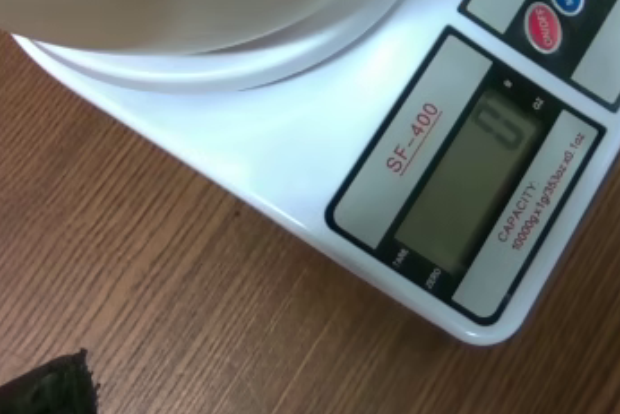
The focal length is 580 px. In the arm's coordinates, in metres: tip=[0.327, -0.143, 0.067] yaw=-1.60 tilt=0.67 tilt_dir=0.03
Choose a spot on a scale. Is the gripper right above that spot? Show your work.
Scale: at (423, 155)
Where the gripper would land: (386, 355)
Gap right in the picture ≈ 0.010 m
Gap up in the picture ≈ 0.056 m
Picture right, in the arm's axes = (cos(yaw), sin(yaw)) = (cos(-1.60), sin(-1.60)) = (-0.029, -1.000)
Picture up, in the arm's axes = (-sin(yaw), cos(yaw)) = (1.000, -0.029)
Move = gap right × picture right + gap up × picture up = 0.010 × (-0.029, -1.000) + 0.056 × (1.000, -0.029) = (0.056, -0.012) m
Goal = tip + move = (0.327, -0.143) + (0.056, -0.012) = (0.383, -0.155) m
Length of the move = √(0.056² + (-0.012)²) = 0.057 m
Lined up (within 0.02 m)? 0.057 ≥ 0.02, so no
